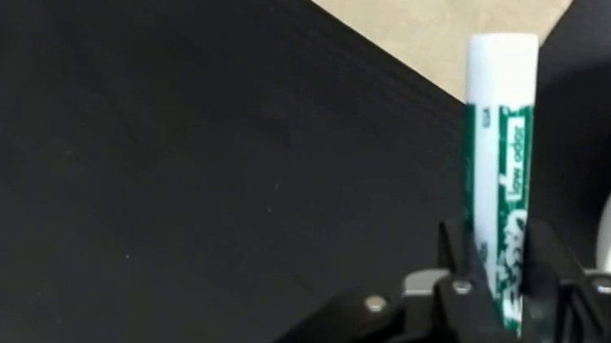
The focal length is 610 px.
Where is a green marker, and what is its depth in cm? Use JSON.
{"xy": [502, 52], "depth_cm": 14.6}
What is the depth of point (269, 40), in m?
0.263
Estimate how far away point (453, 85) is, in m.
0.274
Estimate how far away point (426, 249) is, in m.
0.313
